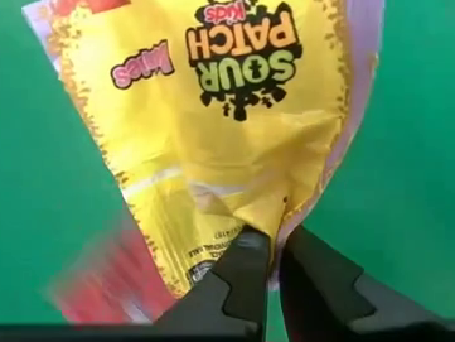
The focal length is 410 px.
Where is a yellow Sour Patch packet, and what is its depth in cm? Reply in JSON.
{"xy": [213, 58], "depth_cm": 8.9}
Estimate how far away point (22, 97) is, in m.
0.198
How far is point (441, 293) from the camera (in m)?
0.172
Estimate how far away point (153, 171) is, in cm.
9.7
